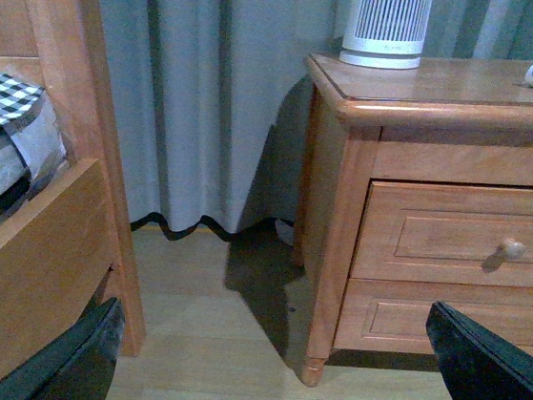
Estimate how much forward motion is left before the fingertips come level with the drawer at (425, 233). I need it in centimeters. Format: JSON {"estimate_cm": 33.0}
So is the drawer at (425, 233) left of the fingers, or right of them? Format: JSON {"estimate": "right"}
